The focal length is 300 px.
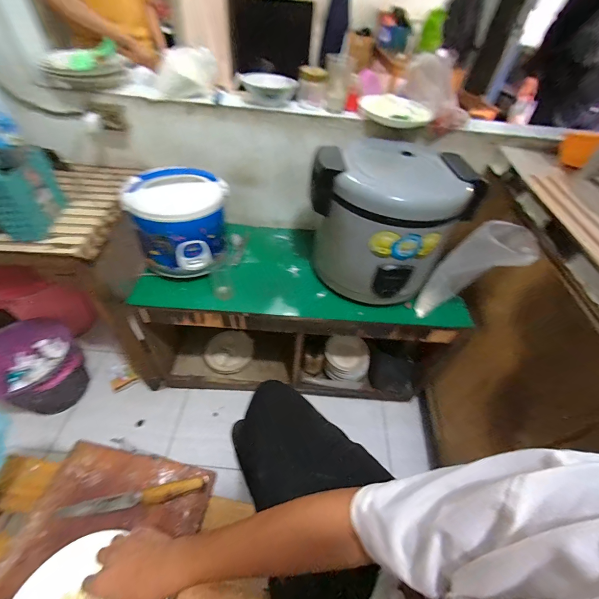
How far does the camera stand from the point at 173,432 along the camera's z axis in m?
1.097

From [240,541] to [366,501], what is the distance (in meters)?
0.181

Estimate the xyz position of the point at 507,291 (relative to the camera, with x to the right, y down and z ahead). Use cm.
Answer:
(51.5, -2.0, 73.4)

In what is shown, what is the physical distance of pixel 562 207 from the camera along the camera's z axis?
2.171ft

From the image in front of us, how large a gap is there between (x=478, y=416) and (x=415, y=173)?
66.4 centimetres

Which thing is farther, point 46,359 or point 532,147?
point 46,359

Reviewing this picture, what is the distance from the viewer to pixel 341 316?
874mm

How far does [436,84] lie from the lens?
0.797m

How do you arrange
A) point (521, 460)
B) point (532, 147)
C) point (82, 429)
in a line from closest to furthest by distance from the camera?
point (521, 460) → point (532, 147) → point (82, 429)

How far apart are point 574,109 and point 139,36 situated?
6.739 feet

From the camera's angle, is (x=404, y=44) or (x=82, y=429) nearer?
(x=82, y=429)

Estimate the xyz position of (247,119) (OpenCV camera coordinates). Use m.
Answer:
(-0.150, -0.522, 0.857)

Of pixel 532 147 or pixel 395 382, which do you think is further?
pixel 395 382

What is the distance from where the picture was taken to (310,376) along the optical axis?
3.891 ft

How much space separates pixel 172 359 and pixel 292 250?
2.121ft

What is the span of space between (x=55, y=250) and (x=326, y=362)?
874 millimetres

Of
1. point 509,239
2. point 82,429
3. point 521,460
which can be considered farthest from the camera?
point 82,429

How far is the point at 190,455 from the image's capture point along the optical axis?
41.19 inches

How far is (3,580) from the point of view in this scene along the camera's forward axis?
1.479ft

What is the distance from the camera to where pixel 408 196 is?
2.612ft

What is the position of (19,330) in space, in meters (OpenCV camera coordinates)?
(-0.999, 0.112, 1.054)

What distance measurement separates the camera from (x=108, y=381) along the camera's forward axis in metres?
1.207

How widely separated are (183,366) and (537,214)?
1224 millimetres
